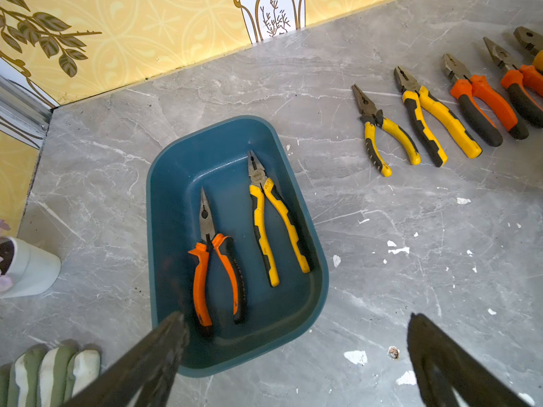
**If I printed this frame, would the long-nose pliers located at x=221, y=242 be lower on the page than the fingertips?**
No.

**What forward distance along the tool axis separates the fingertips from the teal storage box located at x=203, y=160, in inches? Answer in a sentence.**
Measured along the approach axis, the fingertips are short of the teal storage box located at x=203, y=160 by 9.7 inches.

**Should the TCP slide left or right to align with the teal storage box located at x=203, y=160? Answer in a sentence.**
Measured against the claw, the teal storage box located at x=203, y=160 lies left.

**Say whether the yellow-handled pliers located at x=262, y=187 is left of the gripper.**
Yes.

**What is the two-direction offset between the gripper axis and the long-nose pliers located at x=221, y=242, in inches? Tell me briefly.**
Go 3.3 inches left and 3.1 inches down.

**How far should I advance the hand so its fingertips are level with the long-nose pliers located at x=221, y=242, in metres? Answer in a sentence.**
The along-axis distance from the fingertips to the long-nose pliers located at x=221, y=242 works out to 0.156 metres.

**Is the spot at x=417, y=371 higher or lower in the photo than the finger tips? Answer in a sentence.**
In the photo, the spot at x=417, y=371 appears lower than the finger tips.

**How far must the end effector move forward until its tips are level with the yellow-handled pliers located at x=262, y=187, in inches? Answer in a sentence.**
The forward offset of the yellow-handled pliers located at x=262, y=187 from the gripper's fingertips along the approach axis is 8.4 inches.

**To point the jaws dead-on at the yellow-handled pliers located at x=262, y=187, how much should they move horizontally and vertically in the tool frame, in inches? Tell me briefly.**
You'd move 1.6 inches left and 1.5 inches down.

